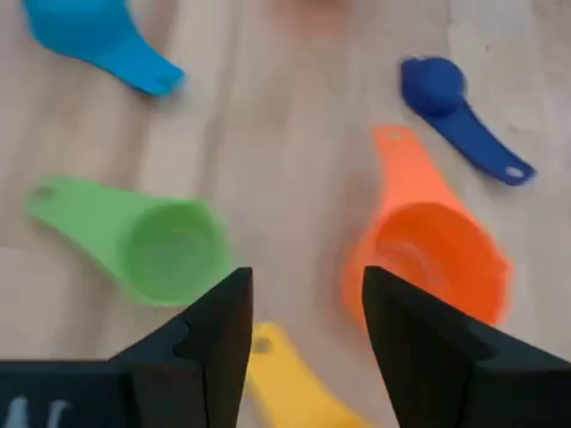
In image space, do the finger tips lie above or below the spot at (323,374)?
above
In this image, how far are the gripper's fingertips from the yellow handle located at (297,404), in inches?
5.5 inches
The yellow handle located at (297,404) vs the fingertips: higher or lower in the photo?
lower
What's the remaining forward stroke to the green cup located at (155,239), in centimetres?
11.1 centimetres
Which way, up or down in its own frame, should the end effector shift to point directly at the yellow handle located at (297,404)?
down
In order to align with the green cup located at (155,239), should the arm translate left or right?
left
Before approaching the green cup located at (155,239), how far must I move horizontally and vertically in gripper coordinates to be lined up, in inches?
left: 3.1 inches, down: 1.5 inches
